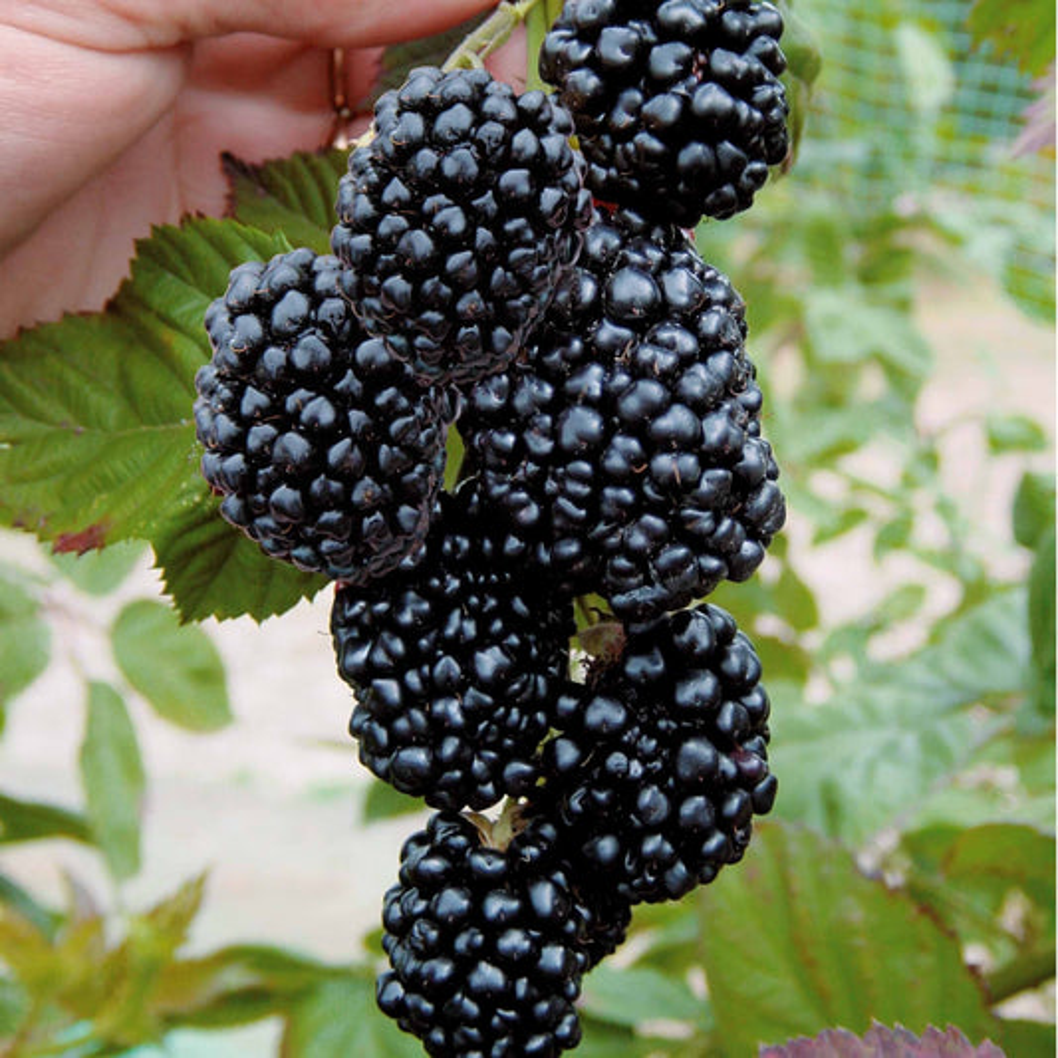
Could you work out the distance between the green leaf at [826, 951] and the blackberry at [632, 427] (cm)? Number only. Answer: 9.5
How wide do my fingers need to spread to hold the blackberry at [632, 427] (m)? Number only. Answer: 0.031
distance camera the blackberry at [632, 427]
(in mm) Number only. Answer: 197
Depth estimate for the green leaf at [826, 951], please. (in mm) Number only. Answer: 257
